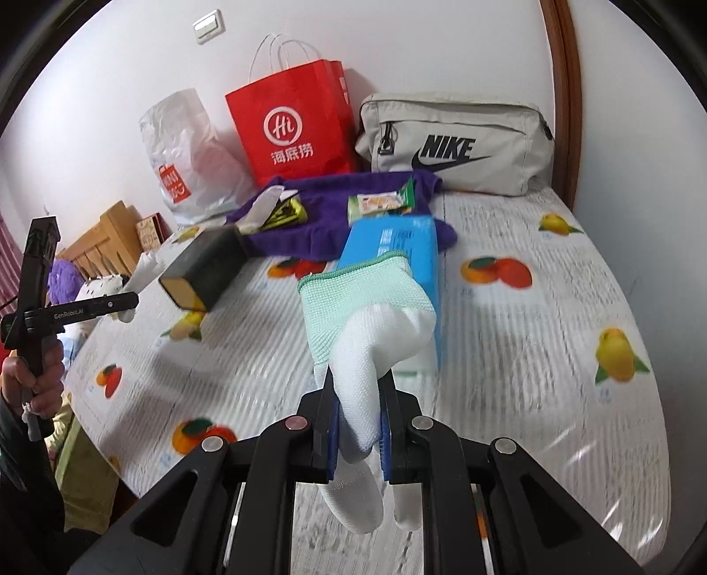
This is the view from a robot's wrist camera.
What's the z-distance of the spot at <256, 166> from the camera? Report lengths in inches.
The camera is 20.9 in from the spot at <256, 166>.

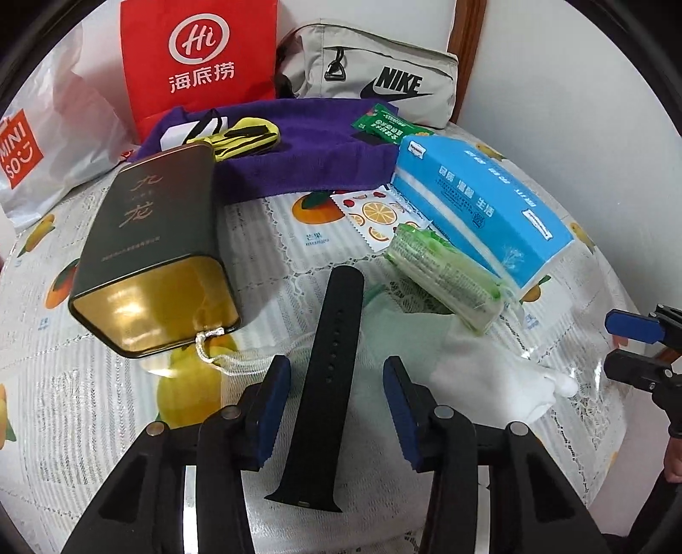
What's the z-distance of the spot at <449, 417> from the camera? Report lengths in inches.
The camera is 2.9 in from the spot at <449, 417>.

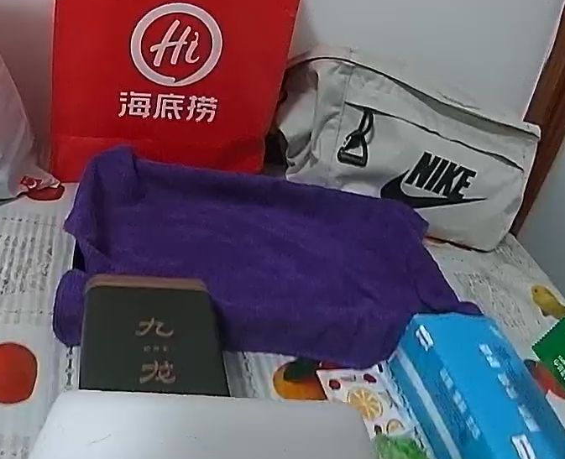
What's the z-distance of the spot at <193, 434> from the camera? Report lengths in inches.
The camera is 4.1 in from the spot at <193, 434>.

